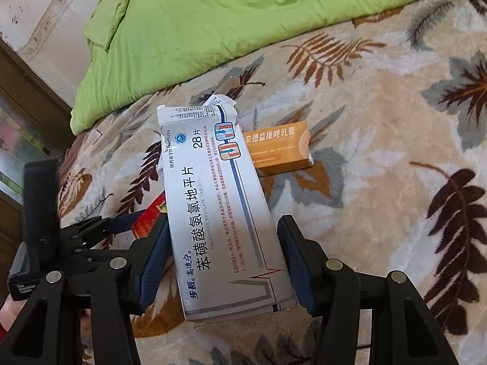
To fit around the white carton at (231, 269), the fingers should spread 4.7 centimetres.
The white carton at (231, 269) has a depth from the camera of 9.0 centimetres.
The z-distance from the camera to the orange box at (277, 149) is 20.6 centimetres.
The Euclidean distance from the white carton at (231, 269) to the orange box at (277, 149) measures 13.6 centimetres.
